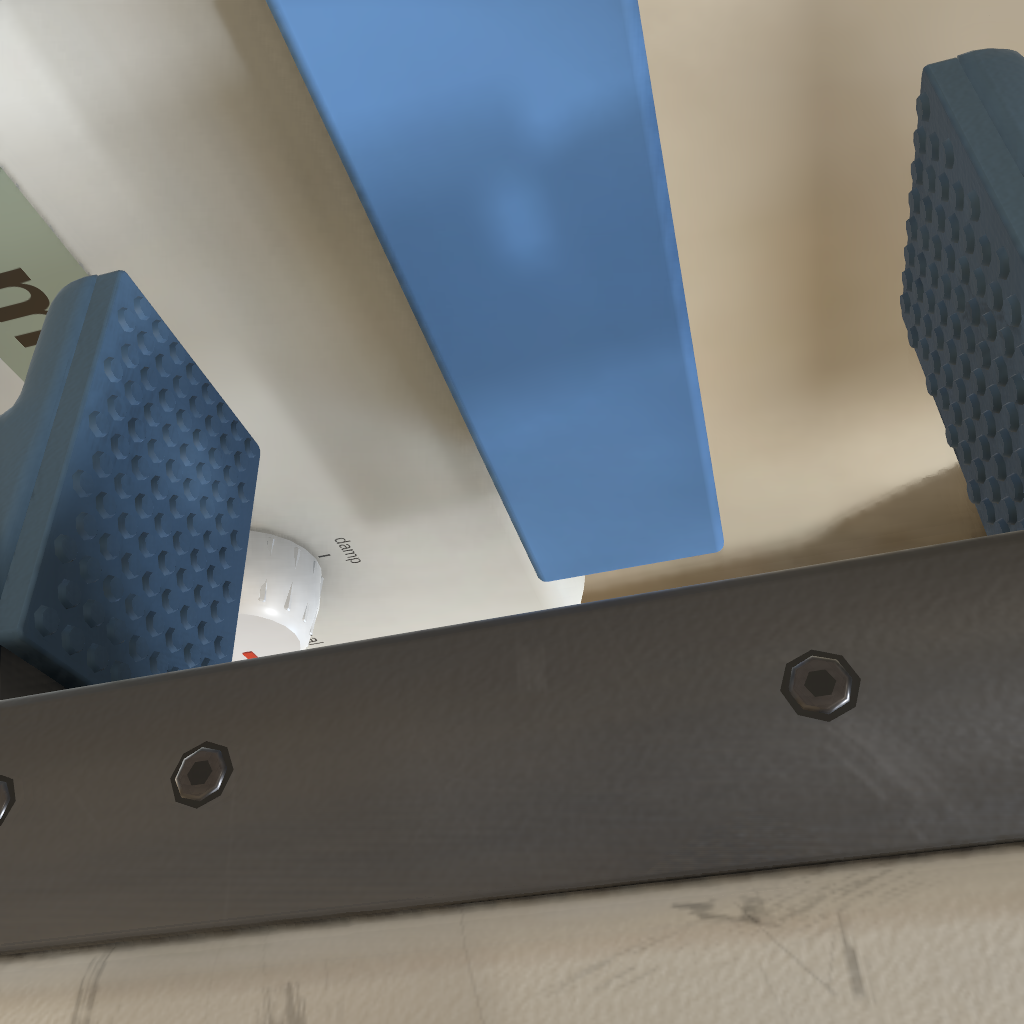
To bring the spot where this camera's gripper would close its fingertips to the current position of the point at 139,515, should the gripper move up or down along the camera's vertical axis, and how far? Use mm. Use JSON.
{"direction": "down", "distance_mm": 29}

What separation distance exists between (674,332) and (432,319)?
37 mm

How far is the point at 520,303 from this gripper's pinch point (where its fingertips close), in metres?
0.016

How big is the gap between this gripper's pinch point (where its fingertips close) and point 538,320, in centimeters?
1.9

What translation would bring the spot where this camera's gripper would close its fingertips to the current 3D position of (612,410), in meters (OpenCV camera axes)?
(0.015, 0.012, 0.037)

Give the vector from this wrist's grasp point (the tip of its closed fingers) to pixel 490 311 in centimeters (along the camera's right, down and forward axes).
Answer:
(-0.6, -0.1, 1.7)

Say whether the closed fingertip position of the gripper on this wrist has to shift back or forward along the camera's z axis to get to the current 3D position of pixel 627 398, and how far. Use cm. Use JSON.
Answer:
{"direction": "forward", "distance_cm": 3.4}

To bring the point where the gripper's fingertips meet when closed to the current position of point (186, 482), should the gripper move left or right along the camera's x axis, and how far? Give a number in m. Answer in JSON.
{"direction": "left", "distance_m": 0.045}

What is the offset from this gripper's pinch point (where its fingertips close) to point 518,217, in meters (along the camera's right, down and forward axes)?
(-0.002, -0.011, 0.004)

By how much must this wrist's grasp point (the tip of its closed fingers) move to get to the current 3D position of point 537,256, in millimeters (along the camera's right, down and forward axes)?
(1, -7, 9)

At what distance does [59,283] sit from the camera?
17.5 centimetres

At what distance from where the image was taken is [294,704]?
0.234ft

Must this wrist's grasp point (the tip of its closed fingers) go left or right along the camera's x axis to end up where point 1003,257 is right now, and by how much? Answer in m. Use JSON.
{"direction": "right", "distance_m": 0.043}

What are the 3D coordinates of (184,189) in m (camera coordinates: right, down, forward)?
(-0.054, -0.053, 0.161)

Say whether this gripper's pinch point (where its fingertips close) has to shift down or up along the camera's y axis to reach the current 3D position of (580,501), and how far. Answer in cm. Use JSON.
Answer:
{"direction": "down", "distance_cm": 2.7}

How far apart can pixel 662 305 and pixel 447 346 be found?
0.109ft

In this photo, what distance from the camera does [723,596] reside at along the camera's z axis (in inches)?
2.64

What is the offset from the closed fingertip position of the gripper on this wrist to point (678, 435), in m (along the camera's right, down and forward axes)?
(0.027, 0.016, 0.043)

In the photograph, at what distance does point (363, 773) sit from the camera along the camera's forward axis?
6.7cm

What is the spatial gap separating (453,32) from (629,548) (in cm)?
11.3
